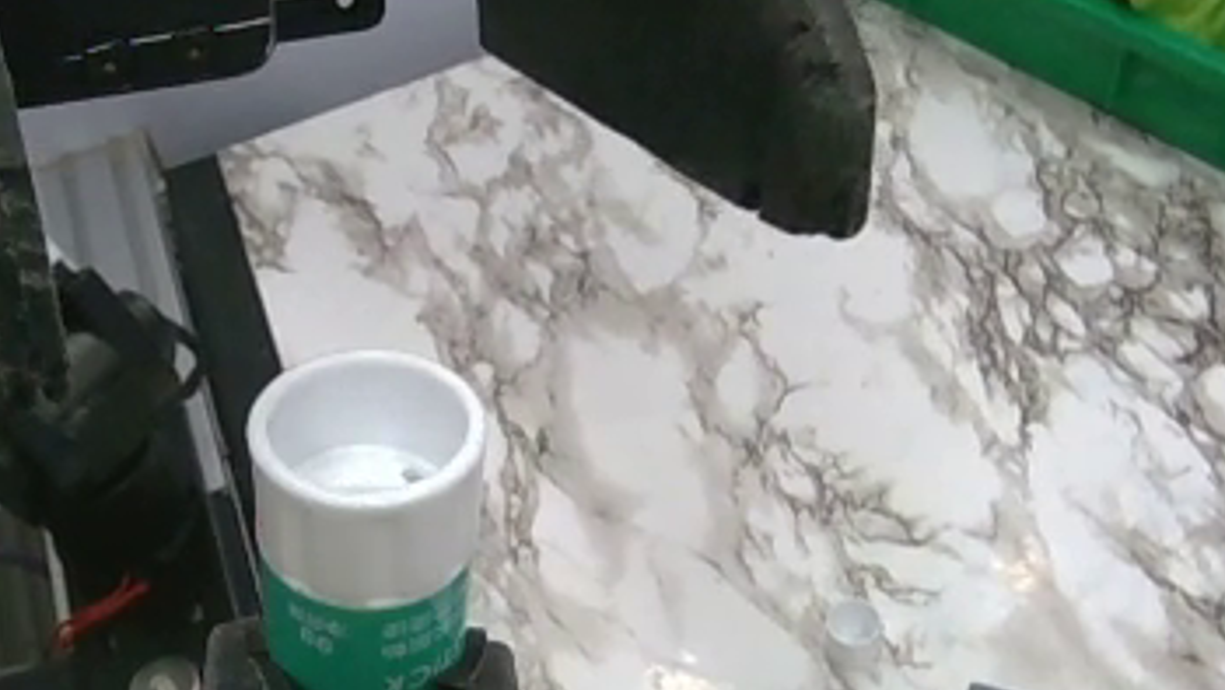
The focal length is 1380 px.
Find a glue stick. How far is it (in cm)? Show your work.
Location: (362, 436)
Edges: (271, 644), (463, 644)
Apparent size = 463 − 271 = 192 px
True size ≈ 1.8 cm
Distance = focal length × true size / apparent size = 1380 × 1.8 / 192 = 12.9 cm
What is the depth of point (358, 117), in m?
0.780
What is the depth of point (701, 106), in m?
0.118
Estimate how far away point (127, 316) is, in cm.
52.4
